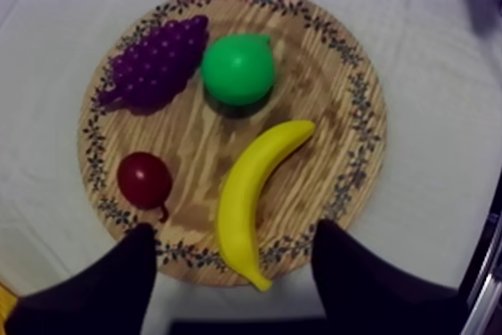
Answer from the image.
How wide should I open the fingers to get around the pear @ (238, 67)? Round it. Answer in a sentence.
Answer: The real width of the pear @ (238, 67) is roughly 3 inches.
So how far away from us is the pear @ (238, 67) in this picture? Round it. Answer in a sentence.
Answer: Measured from the camera, the pear @ (238, 67) is 12 inches away.
